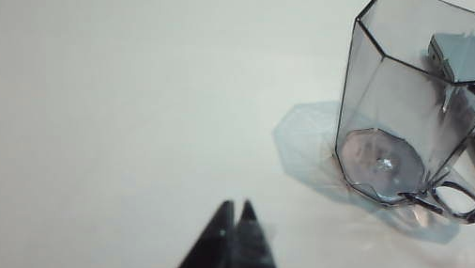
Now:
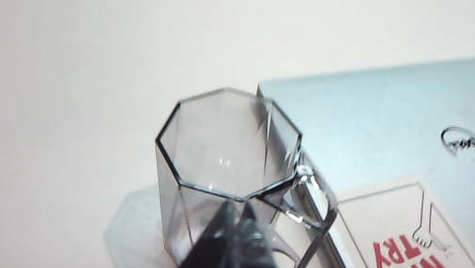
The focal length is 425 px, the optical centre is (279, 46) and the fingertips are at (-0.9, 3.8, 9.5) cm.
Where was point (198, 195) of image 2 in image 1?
[402, 70]
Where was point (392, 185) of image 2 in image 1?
out of view
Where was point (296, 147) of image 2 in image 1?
out of view
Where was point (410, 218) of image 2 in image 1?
out of view
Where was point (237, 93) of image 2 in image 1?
[437, 1]
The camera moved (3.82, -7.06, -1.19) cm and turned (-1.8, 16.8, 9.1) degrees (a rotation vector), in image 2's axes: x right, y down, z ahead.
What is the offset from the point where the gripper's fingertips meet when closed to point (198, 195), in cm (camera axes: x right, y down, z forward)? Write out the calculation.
Same point in image 1: (402, 70)
Lens distortion: small
Corrected for the turn = (402, 70) rotated by (1.8, -16.8, -9.1) degrees = (276, 47)
Disparity in y = 47 − 195 = -148 px
Pixels from centre = 47 − 46 = 1 px
Depth = (focal length × move down − pixels from centre × move ahead) / disparity = (425 × (-7.06) − 1 × (-1.19)) / (-148) = (-3000.5 − (-1.19)) / (-148) = -2999.31 / (-148) = 20.3 cm
Right of the camera = (x − centre x) × depth / focal length = (198 − 279) × 20.3 / 425 = -3.9 cm
Down from the camera = (y − centre y) × depth / focal length = (195 − 46) × 20.3 / 425 = 7.1 cm
Offset = (right, down, depth) − fingertips = (-3.9, 7.1, 20.3) − (-0.9, 3.8, 9.5) = (-3.0, 3.3, 10.8) cm
Between the fingers? no
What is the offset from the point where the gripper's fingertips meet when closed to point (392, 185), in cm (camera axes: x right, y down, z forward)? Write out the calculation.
Same point in image 1: out of view, so can't triangulate
Estimated depth ≈ 33.4 cm
Right of the camera = (x − centre x) × depth / focal length = (392 − 279) × 33.4 / 425 = 8.9 cm
Down from the camera = (y − centre y) × depth / focal length = (185 − 46) × 33.4 / 425 = 10.9 cm
Offset = (right, down, depth) − fingertips = (8.9, 10.9, 33.4) − (-0.9, 3.8, 9.5) = (9.8, 7.1, 23.9) cm
Between the fingers? no
